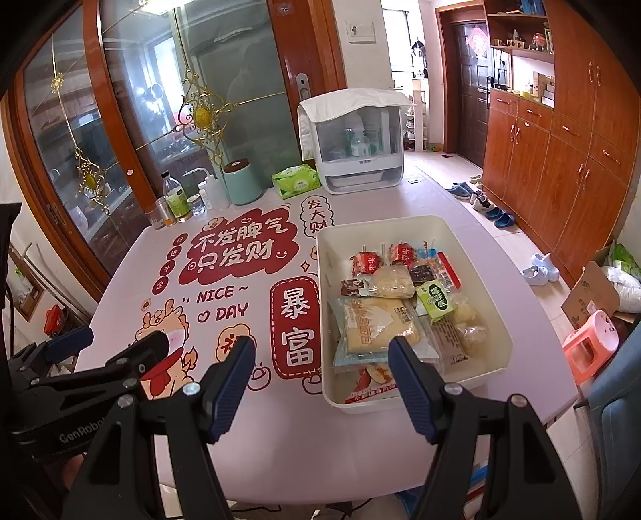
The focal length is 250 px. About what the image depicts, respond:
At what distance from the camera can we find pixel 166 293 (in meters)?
0.51

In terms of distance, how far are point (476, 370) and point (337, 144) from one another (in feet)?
1.92

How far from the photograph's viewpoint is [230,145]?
0.70 meters

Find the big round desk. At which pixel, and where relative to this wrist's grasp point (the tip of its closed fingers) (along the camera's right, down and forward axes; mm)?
(360, 440), offset (49, 173, 128)

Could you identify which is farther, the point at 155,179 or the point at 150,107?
the point at 155,179

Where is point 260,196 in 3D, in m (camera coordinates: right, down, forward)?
(-0.199, -0.259, 0.756)

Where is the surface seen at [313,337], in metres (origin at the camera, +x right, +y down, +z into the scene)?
(-0.012, 0.098, 0.376)

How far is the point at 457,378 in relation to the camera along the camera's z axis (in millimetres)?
266

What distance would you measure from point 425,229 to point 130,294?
0.75m

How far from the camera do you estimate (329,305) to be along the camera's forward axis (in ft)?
1.17

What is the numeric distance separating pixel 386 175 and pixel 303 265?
379mm

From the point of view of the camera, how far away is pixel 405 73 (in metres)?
2.15

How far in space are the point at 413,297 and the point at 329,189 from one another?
0.43 meters

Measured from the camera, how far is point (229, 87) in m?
0.55

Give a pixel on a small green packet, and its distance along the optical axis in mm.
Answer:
(436,305), 310 mm

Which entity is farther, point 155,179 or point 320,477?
point 155,179

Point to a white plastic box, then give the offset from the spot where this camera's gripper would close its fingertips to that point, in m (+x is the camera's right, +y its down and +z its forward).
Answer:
[473,280], offset (0.224, -0.029, 0.184)

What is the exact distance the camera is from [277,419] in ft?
0.95

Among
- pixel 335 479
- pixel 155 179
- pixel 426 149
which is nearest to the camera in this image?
pixel 335 479

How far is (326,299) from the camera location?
0.37 m
